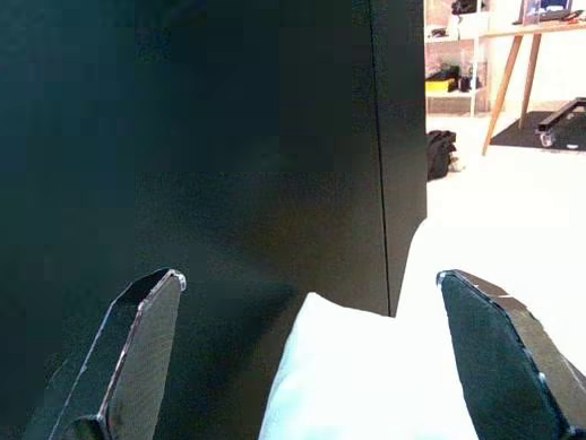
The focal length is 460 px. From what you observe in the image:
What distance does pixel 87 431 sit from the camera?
0.213 feet

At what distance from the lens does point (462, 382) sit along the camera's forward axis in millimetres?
98

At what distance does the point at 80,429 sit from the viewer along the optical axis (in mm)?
64

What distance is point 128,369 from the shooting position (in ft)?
0.245

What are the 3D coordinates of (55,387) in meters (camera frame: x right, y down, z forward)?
(-0.036, 0.025, 0.069)

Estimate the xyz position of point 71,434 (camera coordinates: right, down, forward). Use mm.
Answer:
(-31, 30, 63)

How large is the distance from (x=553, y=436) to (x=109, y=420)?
0.065 metres

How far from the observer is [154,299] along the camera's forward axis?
88mm

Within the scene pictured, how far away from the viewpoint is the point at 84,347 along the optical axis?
0.075m

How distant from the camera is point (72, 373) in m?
0.070

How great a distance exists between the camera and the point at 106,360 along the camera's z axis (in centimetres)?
7.3

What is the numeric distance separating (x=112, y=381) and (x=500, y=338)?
0.066 m

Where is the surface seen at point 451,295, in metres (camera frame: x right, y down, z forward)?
(0.036, 0.017, 0.105)

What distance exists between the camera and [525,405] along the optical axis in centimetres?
7.4
